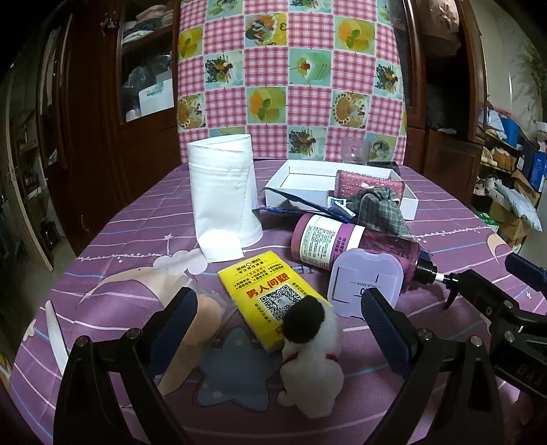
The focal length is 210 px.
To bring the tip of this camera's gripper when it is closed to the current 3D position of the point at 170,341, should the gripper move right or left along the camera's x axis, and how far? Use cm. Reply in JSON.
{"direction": "left", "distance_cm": 4.6}

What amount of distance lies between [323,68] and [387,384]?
0.66m

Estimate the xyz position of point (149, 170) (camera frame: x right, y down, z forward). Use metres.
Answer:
(-0.496, -0.229, 0.681)

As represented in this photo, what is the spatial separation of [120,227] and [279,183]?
1.145ft

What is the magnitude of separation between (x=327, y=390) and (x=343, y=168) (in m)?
0.48

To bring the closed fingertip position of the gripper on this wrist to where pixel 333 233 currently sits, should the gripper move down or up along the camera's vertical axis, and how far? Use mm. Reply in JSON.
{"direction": "up", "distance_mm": 31}

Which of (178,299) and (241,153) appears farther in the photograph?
(241,153)

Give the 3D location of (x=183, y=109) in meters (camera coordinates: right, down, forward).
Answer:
(-0.301, -0.380, 0.535)

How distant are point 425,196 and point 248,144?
424mm

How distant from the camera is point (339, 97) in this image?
0.50m

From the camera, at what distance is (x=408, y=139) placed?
0.59m

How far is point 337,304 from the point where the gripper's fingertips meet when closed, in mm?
78

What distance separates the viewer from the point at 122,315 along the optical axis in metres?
0.17

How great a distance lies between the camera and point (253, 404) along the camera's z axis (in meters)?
0.11

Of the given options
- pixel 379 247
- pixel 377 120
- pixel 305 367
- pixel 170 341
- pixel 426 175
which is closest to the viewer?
pixel 170 341

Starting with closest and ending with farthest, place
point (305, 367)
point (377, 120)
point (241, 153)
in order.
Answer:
point (305, 367), point (241, 153), point (377, 120)

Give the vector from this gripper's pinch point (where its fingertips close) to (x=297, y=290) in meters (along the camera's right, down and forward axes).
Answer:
(0.018, 0.020, 0.054)

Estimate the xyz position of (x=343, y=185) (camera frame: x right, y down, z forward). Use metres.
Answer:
(0.094, -0.063, 0.288)

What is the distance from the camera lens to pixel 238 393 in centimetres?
11.9

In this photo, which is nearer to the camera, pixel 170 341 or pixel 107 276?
pixel 170 341

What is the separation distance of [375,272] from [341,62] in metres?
0.57

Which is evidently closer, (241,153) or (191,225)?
(241,153)

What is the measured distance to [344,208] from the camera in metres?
0.22

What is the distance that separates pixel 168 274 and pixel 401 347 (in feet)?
0.78

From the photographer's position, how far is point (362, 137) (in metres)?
0.59

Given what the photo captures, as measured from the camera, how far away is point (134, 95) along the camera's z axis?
53.6cm

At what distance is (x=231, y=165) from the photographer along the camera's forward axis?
0.21m
